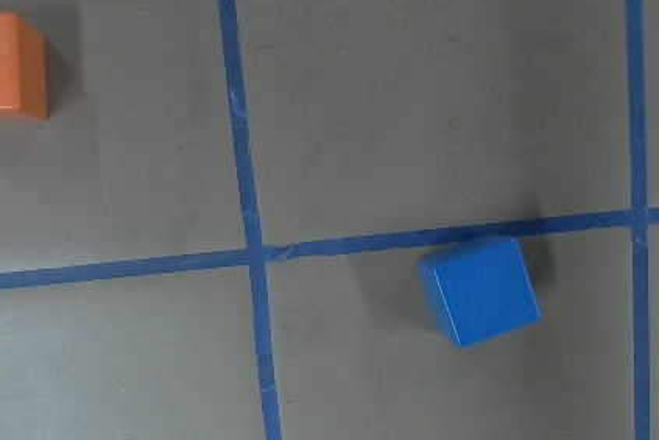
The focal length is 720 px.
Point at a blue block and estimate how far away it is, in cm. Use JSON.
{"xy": [479, 289], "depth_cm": 39.8}
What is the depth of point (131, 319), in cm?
44.7
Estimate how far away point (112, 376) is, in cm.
45.3
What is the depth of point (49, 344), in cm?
44.8
